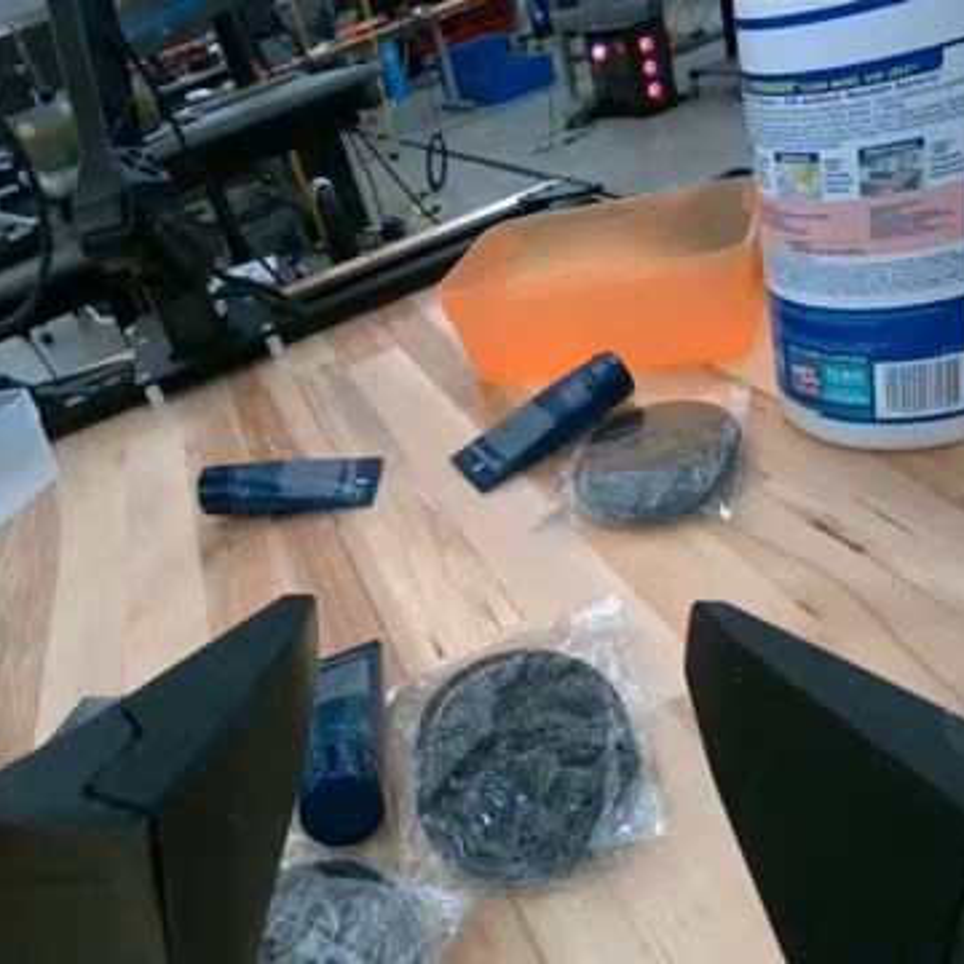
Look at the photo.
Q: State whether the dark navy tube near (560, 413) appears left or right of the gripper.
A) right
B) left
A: A)
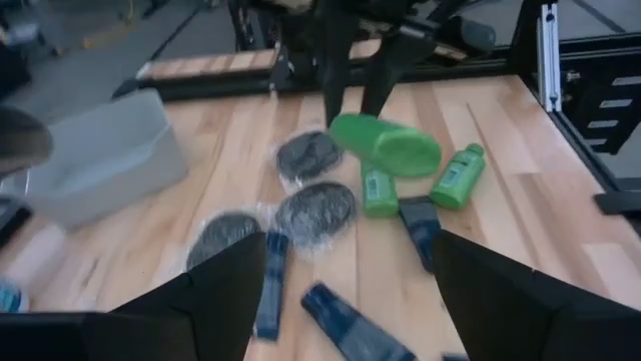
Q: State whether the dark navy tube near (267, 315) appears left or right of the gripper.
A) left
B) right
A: A)
